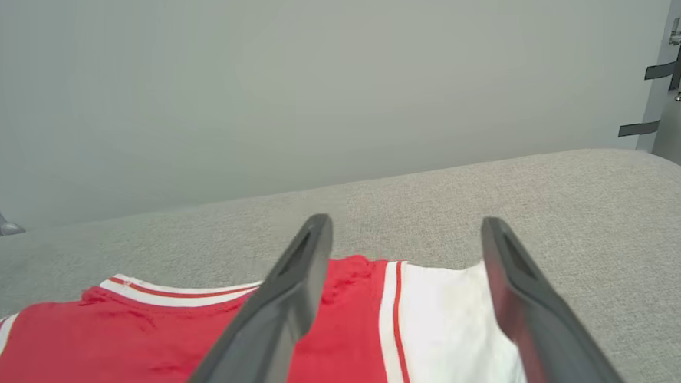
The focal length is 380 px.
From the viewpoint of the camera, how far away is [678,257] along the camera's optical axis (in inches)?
9.35

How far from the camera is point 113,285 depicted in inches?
12.79

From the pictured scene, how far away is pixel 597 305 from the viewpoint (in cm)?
22.0

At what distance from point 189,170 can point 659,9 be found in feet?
2.451

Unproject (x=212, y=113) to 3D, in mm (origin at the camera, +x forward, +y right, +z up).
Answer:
(610, -193, 119)

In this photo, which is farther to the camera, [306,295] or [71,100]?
[71,100]

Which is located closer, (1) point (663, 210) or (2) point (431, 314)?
(2) point (431, 314)

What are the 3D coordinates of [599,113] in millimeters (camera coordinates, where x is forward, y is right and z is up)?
(535, 402, 123)

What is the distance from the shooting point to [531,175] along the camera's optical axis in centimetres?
36.8

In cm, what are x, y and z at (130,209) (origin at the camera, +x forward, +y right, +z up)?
(73.7, -37.7, -3.2)

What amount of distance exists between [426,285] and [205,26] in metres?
0.471

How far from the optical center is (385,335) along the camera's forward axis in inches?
8.97

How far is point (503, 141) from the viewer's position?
57.7cm

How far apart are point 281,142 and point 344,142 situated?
101mm

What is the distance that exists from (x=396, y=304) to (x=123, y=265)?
25.9 cm

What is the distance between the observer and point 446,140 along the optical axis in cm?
58.7

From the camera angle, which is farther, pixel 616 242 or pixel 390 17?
pixel 390 17

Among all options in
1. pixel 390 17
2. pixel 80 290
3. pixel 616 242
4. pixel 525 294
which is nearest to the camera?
pixel 525 294

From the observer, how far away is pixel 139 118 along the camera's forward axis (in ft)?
2.070

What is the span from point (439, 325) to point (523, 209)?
6.01 inches

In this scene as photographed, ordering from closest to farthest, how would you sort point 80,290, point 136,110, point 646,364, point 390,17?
point 646,364, point 80,290, point 390,17, point 136,110

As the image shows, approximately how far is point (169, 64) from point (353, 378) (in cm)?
52.6

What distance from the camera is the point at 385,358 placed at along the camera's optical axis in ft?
0.709
